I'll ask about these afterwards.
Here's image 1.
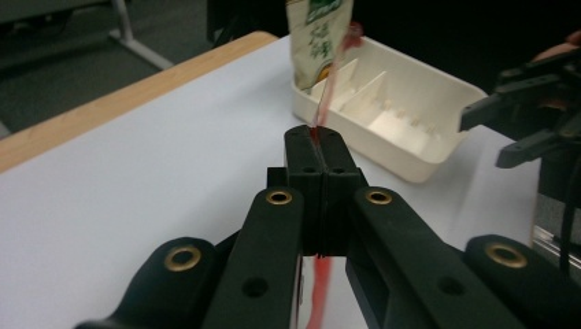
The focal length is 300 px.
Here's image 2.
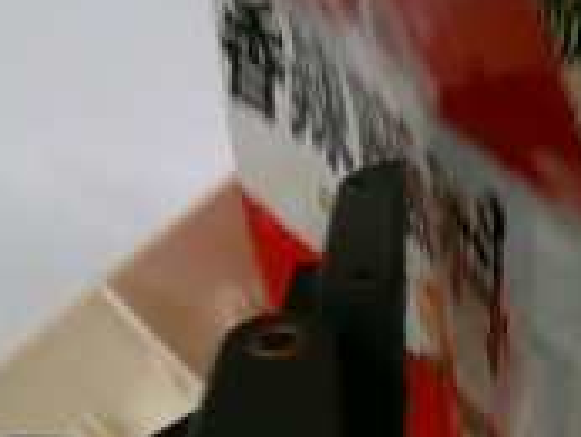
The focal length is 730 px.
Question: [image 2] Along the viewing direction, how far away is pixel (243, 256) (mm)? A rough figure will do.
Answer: 214mm

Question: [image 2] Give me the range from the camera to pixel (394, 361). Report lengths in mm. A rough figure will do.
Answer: 76mm

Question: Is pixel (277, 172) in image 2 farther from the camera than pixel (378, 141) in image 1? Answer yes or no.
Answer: no

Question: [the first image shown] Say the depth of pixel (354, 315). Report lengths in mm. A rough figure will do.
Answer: 267mm

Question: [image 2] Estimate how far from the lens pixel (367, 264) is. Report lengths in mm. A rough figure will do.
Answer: 79mm

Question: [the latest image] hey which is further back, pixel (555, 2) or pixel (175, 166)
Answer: pixel (175, 166)

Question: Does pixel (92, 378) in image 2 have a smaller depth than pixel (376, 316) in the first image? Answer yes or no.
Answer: no

